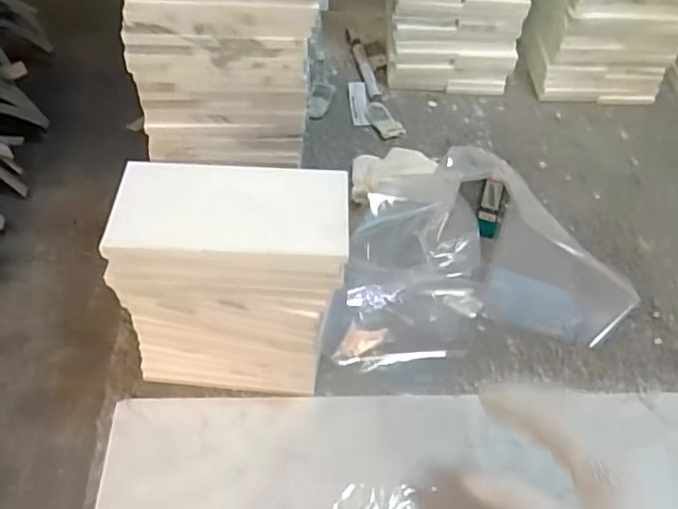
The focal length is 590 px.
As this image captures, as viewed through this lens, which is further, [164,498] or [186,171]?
[164,498]

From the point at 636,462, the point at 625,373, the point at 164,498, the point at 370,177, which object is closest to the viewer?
the point at 164,498

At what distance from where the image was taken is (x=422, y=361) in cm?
53.0

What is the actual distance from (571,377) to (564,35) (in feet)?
1.380

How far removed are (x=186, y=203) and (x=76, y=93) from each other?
6.147 ft

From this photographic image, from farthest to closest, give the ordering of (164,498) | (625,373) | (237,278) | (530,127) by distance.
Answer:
(530,127), (625,373), (164,498), (237,278)

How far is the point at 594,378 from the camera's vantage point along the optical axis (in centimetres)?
53.9

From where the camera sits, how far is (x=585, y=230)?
65.1 centimetres

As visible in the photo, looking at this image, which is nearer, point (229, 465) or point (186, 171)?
point (186, 171)

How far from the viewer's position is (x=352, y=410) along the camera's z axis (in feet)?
1.631

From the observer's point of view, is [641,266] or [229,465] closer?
[229,465]

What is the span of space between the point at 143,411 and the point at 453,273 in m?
0.319

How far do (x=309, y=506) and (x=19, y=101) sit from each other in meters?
1.695

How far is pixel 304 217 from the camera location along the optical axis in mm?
379

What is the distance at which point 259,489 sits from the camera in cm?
45.5

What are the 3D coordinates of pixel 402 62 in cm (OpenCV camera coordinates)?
(8.0, -24.2, 74.4)

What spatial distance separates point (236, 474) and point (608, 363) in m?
0.352

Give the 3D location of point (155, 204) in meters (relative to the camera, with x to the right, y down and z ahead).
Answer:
(-0.117, -0.032, 0.374)

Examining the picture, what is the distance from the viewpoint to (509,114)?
2.506 feet

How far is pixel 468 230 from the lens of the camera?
0.630 meters

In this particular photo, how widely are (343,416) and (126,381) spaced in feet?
0.636

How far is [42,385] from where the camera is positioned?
1.335 metres

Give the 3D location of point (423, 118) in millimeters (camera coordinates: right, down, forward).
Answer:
(107, -173, 748)
